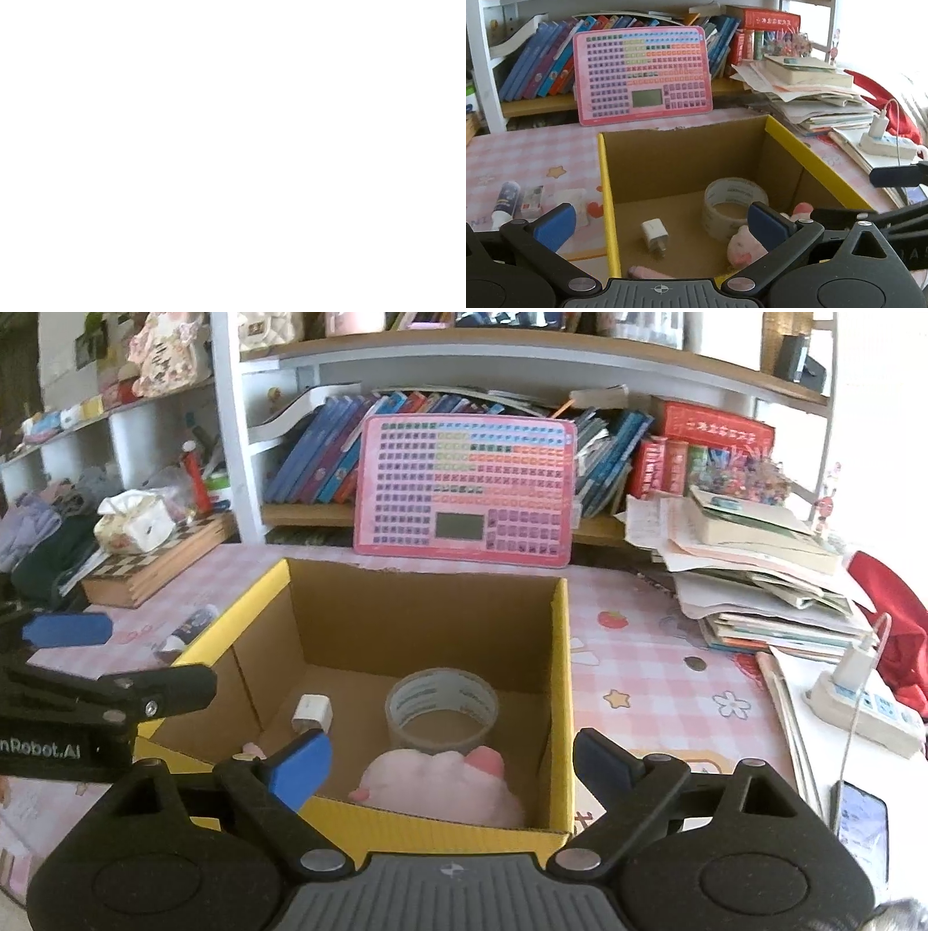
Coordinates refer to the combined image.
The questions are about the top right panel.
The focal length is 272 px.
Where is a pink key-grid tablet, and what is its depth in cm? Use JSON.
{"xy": [644, 78], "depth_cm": 60.2}
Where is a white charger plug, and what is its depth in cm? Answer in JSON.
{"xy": [654, 232], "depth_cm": 29.7}
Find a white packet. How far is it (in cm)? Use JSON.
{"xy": [580, 201], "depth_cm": 34.3}
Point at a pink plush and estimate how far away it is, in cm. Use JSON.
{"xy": [743, 247], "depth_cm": 25.0}
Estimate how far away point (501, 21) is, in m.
0.636
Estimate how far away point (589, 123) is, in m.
0.582
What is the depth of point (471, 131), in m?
0.536
